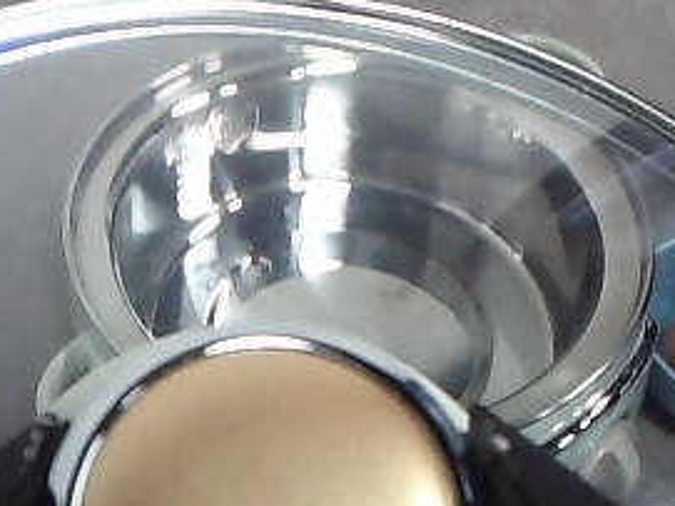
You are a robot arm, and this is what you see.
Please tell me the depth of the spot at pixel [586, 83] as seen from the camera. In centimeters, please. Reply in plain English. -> The distance between the lens and the spot at pixel [586, 83] is 19.9 centimeters.
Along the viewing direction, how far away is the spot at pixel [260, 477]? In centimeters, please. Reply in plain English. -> From the lens, the spot at pixel [260, 477] is about 10.4 centimeters away.
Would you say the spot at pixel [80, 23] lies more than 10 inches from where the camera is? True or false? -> False.
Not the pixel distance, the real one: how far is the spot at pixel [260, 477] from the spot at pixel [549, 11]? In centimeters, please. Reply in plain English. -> The spot at pixel [549, 11] lies at a distance from the spot at pixel [260, 477] of about 69.7 centimeters.
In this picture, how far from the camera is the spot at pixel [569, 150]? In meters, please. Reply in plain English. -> The spot at pixel [569, 150] is at a depth of 0.200 meters.
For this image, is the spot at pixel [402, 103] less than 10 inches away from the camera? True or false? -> True.
